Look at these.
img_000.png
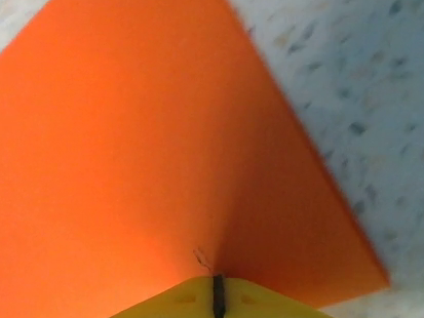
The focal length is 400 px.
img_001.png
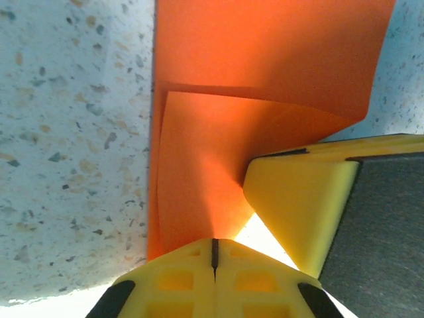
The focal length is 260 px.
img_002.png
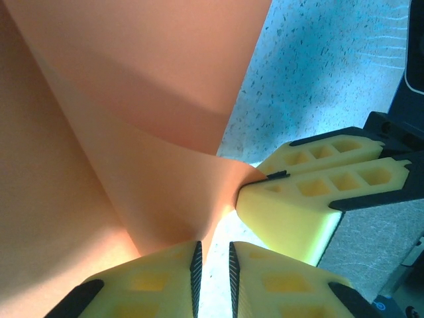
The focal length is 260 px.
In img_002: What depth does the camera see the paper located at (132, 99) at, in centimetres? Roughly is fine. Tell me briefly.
Roughly 8 cm from the viewpoint.
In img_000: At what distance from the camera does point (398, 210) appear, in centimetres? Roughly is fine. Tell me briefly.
Roughly 8 cm.
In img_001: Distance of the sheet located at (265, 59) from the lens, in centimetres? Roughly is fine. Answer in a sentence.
It's 9 cm away.
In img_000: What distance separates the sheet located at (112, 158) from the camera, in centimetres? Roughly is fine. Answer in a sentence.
The camera is 10 cm from the sheet located at (112, 158).
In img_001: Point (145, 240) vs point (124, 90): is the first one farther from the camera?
Yes
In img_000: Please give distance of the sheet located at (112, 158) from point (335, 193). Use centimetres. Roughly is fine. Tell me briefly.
approx 5 cm
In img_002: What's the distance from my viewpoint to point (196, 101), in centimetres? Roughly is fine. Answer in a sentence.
Its depth is about 10 cm.
